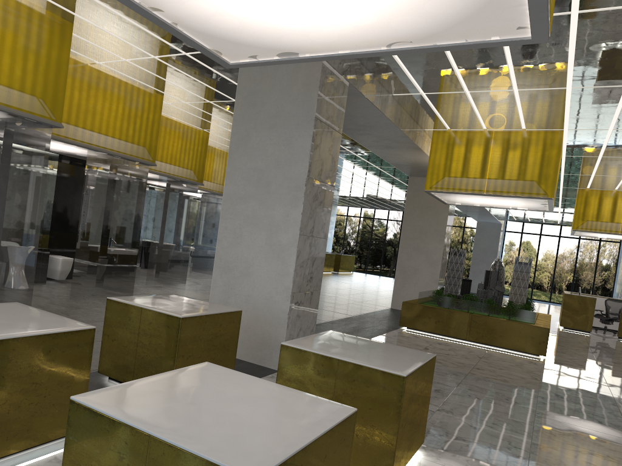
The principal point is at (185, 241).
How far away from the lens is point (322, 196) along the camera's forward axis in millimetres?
9423

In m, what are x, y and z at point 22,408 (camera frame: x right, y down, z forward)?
(-1.44, 1.48, 4.56)

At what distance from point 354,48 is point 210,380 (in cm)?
337

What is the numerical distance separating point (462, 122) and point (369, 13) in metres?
11.3

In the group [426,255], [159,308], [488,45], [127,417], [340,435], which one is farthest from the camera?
[426,255]

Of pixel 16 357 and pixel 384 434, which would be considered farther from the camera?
pixel 384 434

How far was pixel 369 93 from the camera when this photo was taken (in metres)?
10.8

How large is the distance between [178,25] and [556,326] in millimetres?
24546

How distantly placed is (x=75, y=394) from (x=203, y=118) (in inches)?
536

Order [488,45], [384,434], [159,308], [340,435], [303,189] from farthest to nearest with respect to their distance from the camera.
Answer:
[303,189] → [159,308] → [384,434] → [488,45] → [340,435]

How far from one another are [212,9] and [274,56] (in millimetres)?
1186

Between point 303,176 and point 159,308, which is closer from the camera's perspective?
point 159,308

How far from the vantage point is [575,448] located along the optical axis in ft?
22.6

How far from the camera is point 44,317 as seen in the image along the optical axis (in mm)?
5280

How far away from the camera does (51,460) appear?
469 centimetres

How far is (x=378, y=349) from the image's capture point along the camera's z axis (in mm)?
5934

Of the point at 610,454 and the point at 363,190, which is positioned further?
the point at 363,190

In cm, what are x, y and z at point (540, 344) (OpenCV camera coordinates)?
(925, 271, 1351)

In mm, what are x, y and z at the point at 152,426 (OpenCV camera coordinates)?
(-182, 1024, 2862)

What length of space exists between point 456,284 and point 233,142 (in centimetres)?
1101

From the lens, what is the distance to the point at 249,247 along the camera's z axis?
30.6 feet

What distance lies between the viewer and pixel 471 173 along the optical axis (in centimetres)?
1433

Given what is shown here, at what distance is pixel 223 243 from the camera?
9.66 m
